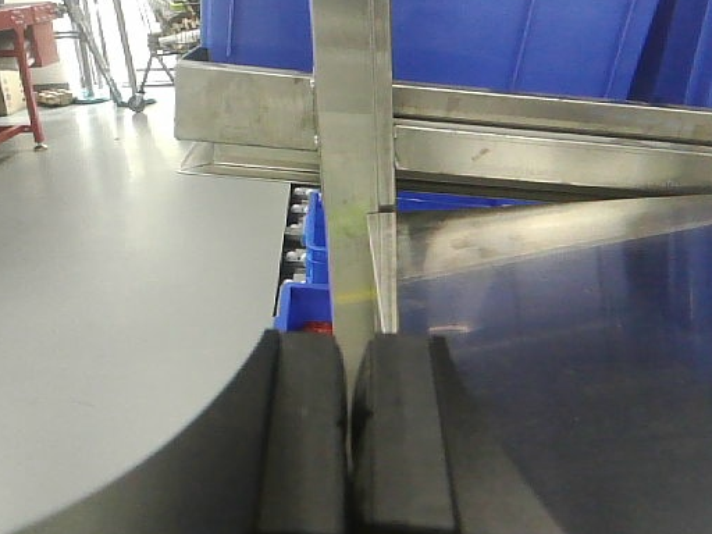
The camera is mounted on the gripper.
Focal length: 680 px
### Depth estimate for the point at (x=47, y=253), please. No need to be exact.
Roughly 2.47 m from the viewpoint.

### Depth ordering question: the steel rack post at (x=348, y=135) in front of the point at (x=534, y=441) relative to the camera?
No

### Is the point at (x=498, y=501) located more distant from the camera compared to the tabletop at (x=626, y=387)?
No

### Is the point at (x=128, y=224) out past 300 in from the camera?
No

